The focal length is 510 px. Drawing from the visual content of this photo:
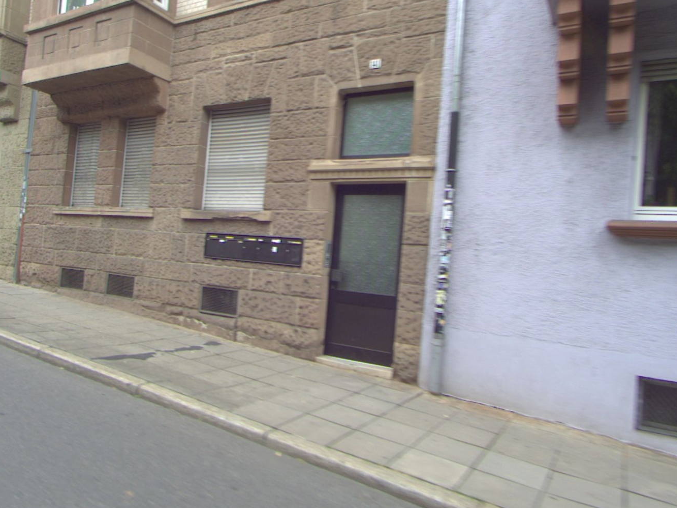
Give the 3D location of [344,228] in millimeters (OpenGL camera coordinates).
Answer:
(81, 343, -7014)

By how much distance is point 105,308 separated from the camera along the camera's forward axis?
863 centimetres

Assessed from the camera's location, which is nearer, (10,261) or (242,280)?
(242,280)

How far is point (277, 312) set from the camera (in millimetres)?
7180

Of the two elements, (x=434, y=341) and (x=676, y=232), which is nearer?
(x=676, y=232)

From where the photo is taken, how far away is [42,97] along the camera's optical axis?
34.1 ft

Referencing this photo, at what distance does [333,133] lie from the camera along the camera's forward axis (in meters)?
6.94

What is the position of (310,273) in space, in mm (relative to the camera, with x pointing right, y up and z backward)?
(-384, -252, -6973)

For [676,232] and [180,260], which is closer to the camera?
[676,232]

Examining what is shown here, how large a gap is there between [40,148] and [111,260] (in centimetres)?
333

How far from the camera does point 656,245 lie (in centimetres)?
517

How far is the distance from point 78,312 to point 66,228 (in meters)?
2.51

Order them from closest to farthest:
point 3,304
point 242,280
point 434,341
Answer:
point 434,341 < point 242,280 < point 3,304

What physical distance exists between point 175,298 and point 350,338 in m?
3.14

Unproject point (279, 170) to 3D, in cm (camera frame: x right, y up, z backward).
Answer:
(-86, 116, -731)

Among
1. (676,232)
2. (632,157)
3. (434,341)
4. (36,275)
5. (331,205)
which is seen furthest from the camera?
(36,275)

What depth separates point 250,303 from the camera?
743 cm

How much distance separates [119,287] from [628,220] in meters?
8.05

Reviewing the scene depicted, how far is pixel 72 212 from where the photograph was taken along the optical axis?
9.59m

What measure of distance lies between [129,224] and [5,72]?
16.2 ft

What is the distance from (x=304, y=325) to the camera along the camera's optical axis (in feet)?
22.8

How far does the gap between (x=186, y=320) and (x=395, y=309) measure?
348 cm

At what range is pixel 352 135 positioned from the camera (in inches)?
290
